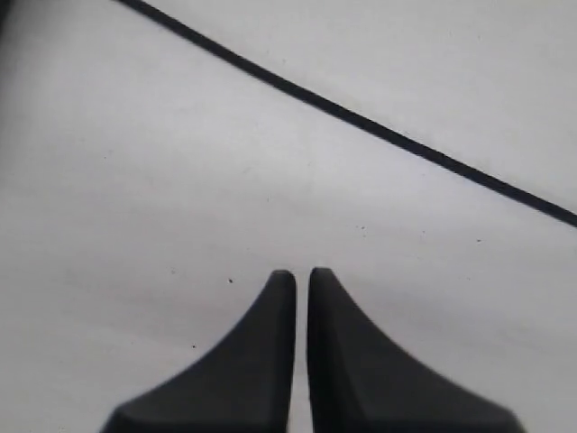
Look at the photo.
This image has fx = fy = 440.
Work out how far point 115,347 is from the camera's viewpoint. I need it in cm. -> Around 26.1 cm
Work out how far point 300,14 is from the camera's viewpoint. I need it in cm. -> Around 25.4 cm
Work out how far point 519,402 is from the camera's viewpoint. I need it in cm. -> Around 27.0 cm
